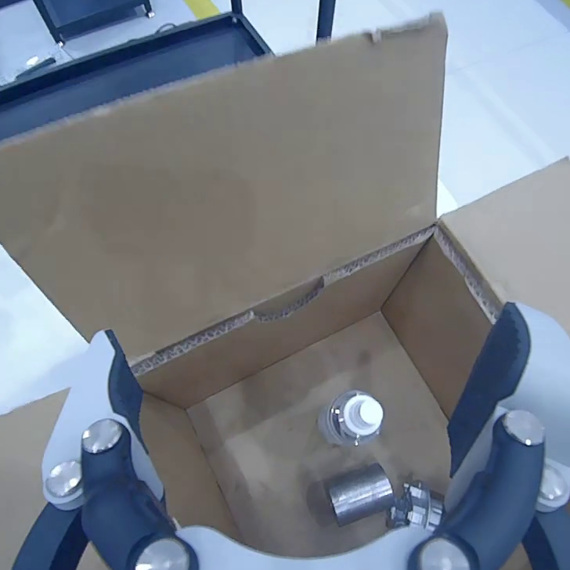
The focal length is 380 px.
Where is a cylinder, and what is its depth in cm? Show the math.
Pixel: (361, 492)
Opposite edges: (331, 504), (391, 484)
Span in the image = sqrt((391 - 331)**2 + (504 - 484)**2) = 63 px
Real span ~ 5.2 cm
Distance from the camera = focal length * real span / span in the image = 380 * 5.2 / 63 = 31.4 cm
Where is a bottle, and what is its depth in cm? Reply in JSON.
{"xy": [354, 417], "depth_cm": 25.3}
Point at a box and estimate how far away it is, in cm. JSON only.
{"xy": [250, 225], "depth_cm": 20.4}
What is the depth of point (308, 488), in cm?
33.3
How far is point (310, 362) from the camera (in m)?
0.374
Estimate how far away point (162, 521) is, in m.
0.068
